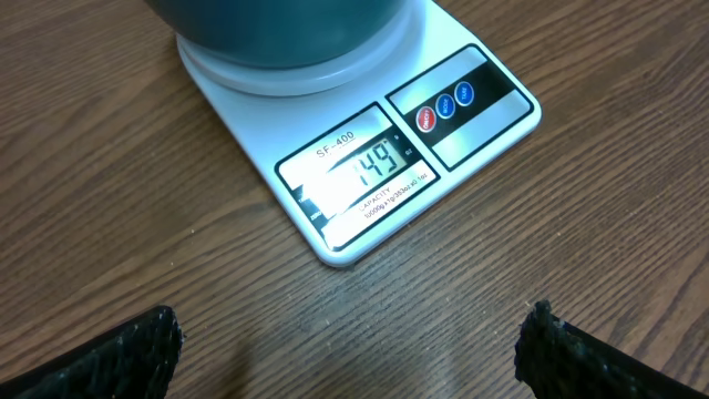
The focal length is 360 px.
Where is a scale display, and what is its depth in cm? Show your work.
Position in the image: (360, 171)
Endpoints: (302, 211), (405, 136)
Size in the image = √((405 − 302)² + (211 − 136)²) = 127 px
Real size ≈ 6.7 cm
Distance from the camera = focal length × real size / size in the image = 360 × 6.7 / 127 = 19.0 cm
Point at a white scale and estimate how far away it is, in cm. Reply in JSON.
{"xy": [368, 129], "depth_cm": 19.2}
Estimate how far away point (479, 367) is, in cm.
16.3
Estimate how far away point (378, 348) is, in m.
0.167
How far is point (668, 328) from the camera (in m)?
0.168
